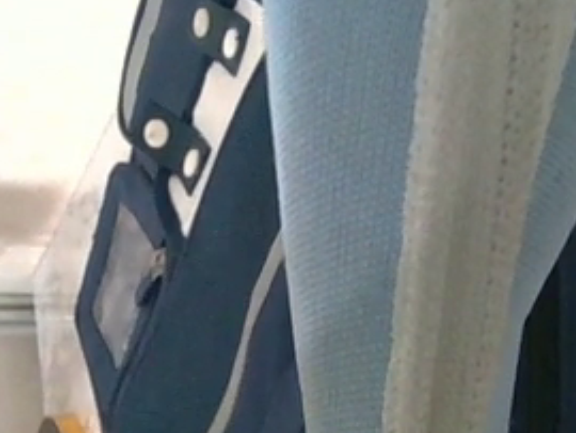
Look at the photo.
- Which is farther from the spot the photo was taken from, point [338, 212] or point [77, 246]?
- point [77, 246]
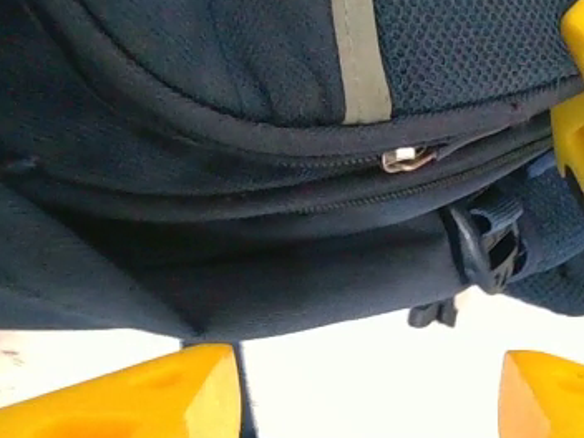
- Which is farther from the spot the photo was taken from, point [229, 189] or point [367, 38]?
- point [229, 189]
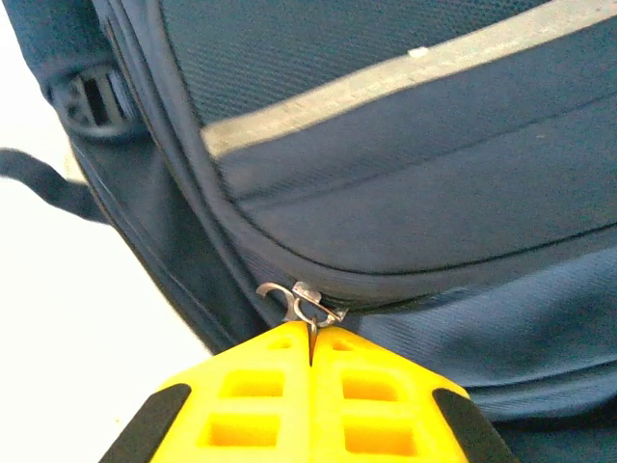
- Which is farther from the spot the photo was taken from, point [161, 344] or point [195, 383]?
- point [161, 344]
